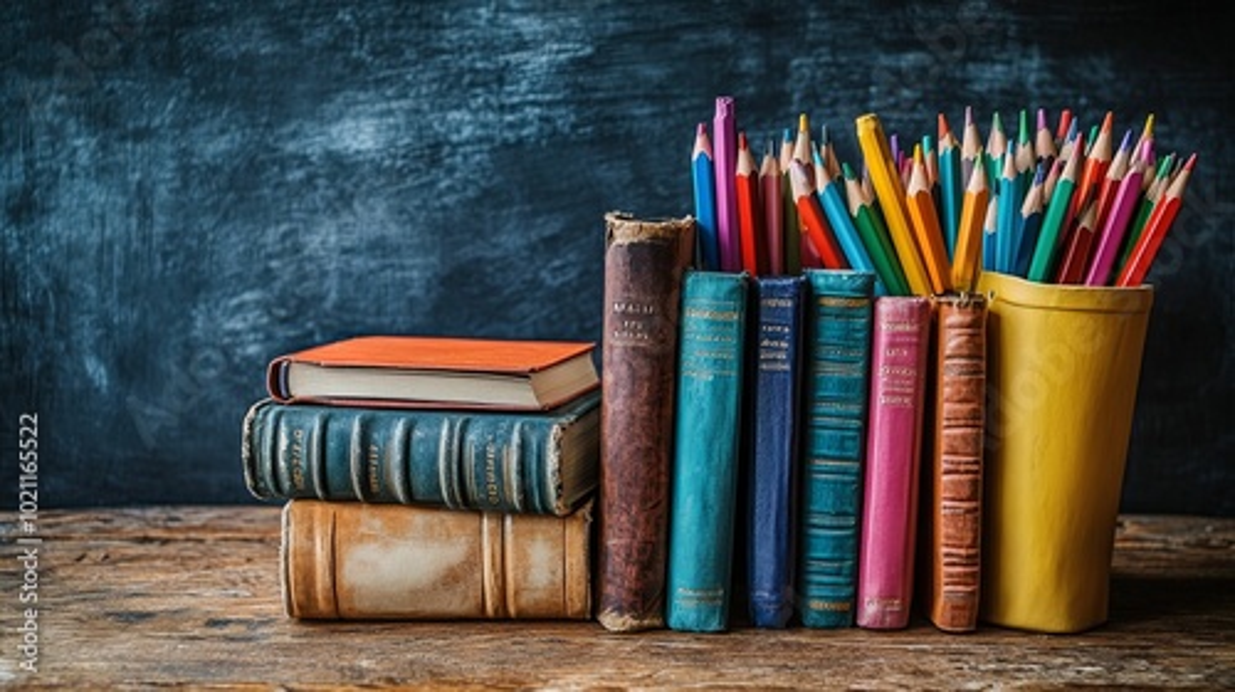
<question>Depth estimate for the yellow pencil at x=892, y=201, please.</question>
<answer>Around 1160 millimeters.</answer>
<question>Along the viewing direction, how far away is the orange book cover at x=435, y=371?</question>
<answer>Around 1151 millimeters.</answer>
<question>As seen in the photo, which lies farther from the camera: the spot at pixel x=188, y=50 or the worn leather book at x=638, y=416?</question>
<answer>The spot at pixel x=188, y=50.</answer>
<question>how far is it the red book at x=892, y=460 to the spot at pixel x=238, y=275</question>
<answer>Around 535 millimeters.</answer>
<question>So how far away from us is the yellow pencil holder at x=1055, y=446 in this picture?</question>
<answer>Around 1127 millimeters.</answer>
<question>which one is more distant the spot at pixel x=663, y=129 or the red book at x=892, y=460</question>
<answer>The spot at pixel x=663, y=129.</answer>
